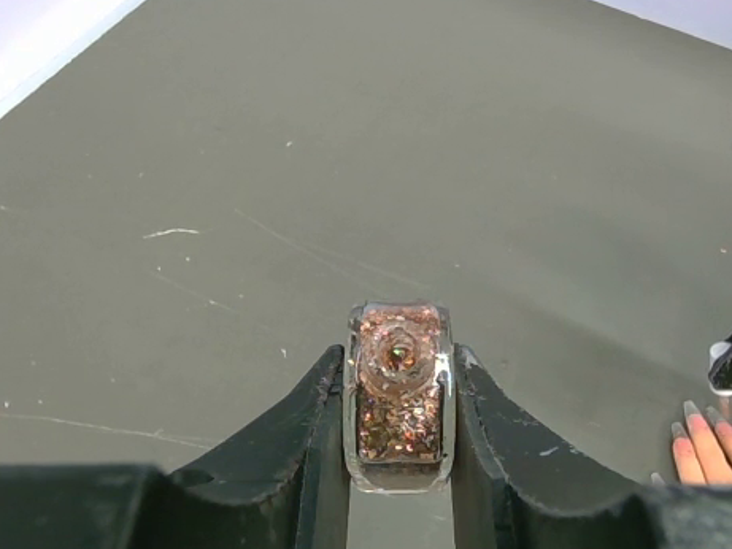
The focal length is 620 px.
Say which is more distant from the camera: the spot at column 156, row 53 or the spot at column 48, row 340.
The spot at column 156, row 53, I'd say.
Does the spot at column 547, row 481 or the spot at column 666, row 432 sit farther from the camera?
The spot at column 666, row 432 is farther.
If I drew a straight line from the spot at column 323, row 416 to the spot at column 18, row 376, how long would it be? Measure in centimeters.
Straight line: 39.0cm.
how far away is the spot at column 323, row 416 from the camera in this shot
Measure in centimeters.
10.2cm.
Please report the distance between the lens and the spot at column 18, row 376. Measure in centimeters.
41.8cm, roughly.
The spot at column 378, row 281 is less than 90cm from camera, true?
yep
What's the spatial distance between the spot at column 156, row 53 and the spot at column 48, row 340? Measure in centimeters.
I'd say 29.1cm.
